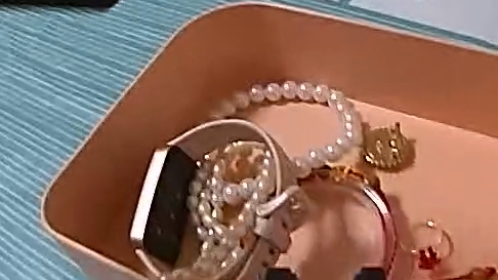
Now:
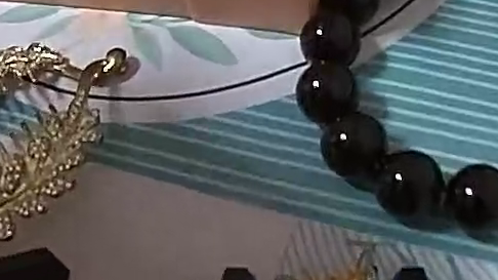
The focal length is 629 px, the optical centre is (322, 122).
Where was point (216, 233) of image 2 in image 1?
out of view
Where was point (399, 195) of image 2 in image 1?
out of view
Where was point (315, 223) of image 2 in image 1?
out of view
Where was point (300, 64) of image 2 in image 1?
out of view
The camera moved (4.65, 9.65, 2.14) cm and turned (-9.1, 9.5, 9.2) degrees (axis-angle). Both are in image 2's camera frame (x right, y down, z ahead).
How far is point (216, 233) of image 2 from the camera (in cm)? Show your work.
Same point in image 1: out of view, so can't triangulate
Estimated depth: about 14.2 cm
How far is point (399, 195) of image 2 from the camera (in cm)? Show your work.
Same point in image 1: out of view, so can't triangulate
Estimated depth: about 13.3 cm
